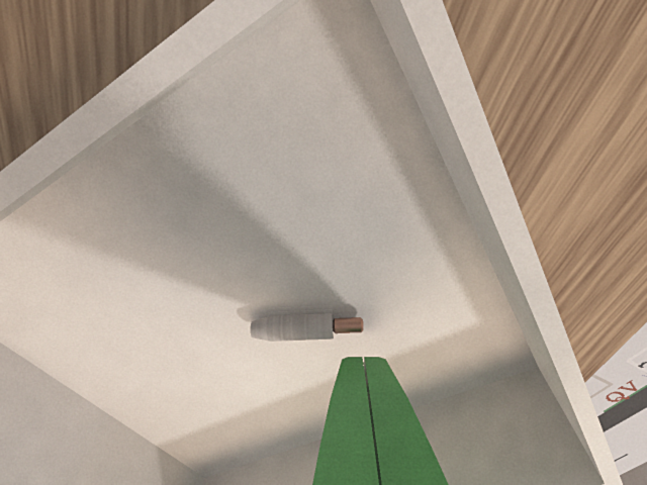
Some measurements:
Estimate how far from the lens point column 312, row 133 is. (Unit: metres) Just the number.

0.104

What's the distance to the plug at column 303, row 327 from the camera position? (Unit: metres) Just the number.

0.133

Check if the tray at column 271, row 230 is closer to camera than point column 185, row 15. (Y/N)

N.

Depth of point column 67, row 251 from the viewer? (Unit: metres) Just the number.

0.127

